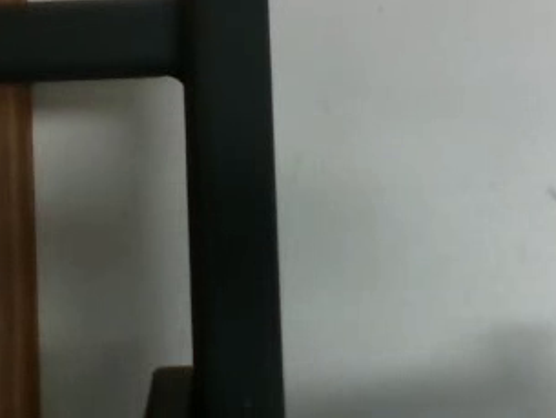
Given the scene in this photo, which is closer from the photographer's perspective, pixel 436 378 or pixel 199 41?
pixel 199 41

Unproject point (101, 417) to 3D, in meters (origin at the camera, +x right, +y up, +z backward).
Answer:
(-0.039, -0.046, -0.240)

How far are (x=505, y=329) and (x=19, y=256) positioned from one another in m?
0.105

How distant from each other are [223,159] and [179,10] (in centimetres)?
2.8

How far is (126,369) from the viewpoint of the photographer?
24.1cm

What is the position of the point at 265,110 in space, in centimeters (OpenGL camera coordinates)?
(-0.2, 1.6, -17.8)

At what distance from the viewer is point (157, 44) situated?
185mm

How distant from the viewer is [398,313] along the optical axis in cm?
23.8

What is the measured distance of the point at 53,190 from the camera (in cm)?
24.6

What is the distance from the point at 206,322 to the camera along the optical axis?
0.175 m

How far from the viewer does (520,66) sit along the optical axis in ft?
0.793

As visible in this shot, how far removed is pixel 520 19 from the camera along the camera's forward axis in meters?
0.243

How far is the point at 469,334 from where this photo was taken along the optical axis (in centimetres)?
23.6

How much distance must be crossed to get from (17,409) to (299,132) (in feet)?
0.277

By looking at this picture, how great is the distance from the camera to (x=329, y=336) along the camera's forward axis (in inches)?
9.37

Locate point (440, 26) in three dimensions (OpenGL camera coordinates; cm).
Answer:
(3.5, 4.0, -24.4)

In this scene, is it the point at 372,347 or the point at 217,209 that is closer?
the point at 217,209

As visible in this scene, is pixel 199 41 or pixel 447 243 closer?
pixel 199 41

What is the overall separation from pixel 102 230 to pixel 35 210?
0.052 ft

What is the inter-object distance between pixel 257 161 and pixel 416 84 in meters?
0.077

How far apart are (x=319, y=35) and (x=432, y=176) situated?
4.0 cm
